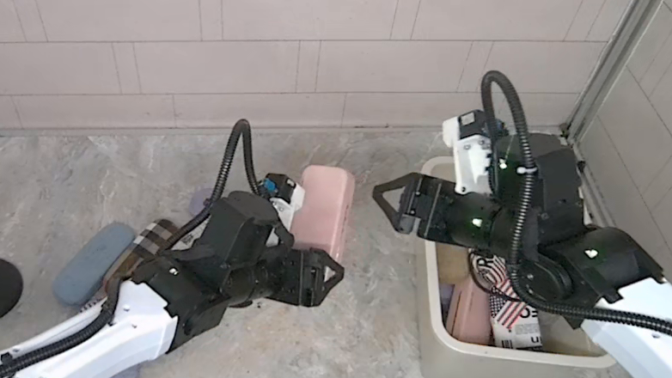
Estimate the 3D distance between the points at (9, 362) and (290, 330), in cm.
55.7
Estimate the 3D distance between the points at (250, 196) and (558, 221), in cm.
29.1
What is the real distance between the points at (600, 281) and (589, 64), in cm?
77.9
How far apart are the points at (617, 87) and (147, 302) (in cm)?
99.3
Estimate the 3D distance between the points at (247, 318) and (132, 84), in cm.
48.9
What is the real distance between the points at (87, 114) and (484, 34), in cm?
75.4
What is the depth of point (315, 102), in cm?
121.4
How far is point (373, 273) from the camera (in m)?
1.024
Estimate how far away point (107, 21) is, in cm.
107.9
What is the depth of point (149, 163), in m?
1.177
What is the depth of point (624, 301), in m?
0.497
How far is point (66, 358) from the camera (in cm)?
49.0
